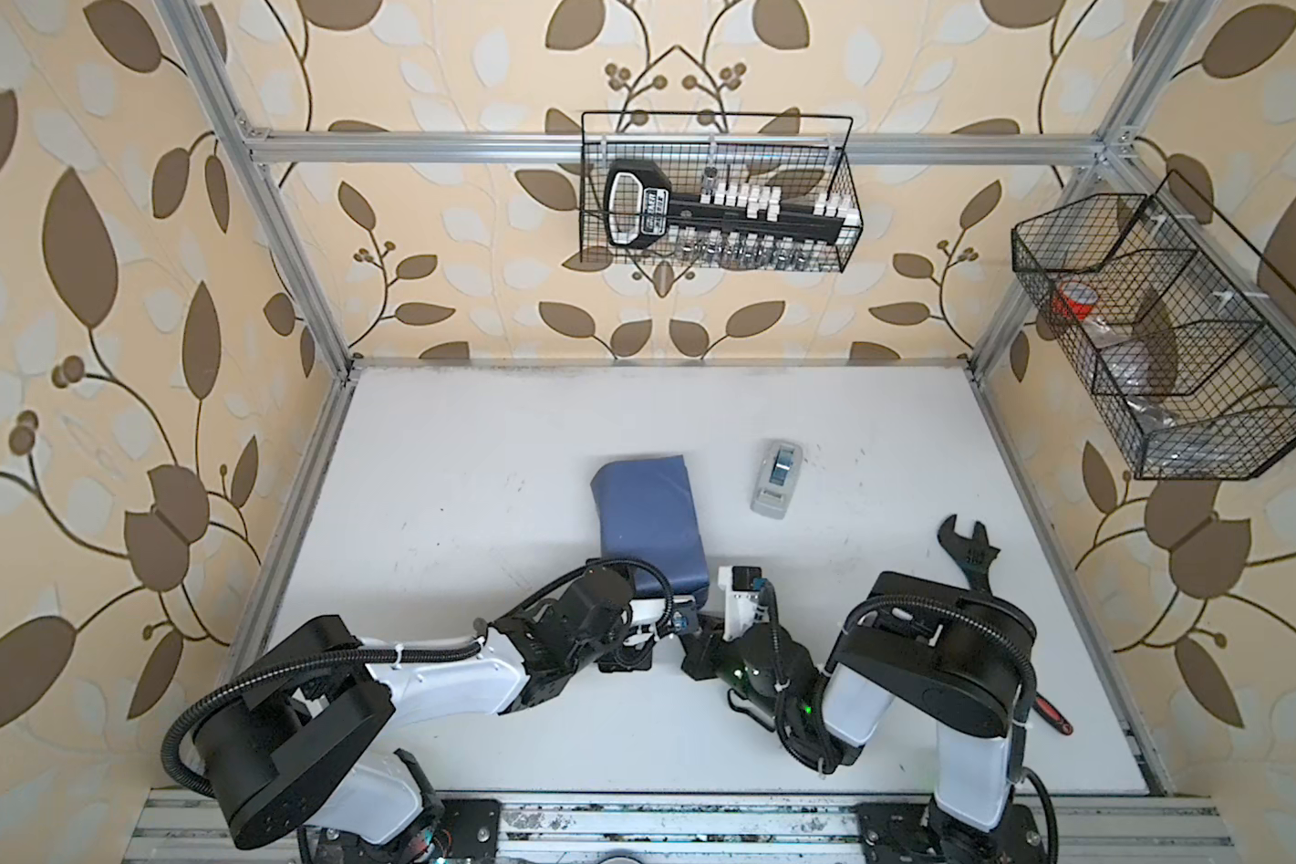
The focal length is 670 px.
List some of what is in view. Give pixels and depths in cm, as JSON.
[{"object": "black adjustable wrench", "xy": [973, 556], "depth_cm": 96.7}, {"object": "black socket set holder", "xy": [642, 211], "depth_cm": 85.8}]
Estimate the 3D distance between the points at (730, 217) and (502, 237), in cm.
38.7
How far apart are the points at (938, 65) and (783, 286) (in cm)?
37.7
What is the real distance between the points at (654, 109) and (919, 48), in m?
0.34
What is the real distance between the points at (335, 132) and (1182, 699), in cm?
131.8
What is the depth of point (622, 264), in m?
1.13
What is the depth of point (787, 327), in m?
1.20
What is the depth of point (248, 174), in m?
0.95
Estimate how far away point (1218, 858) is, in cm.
74.4
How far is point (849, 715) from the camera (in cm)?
65.0
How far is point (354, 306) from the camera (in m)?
1.18
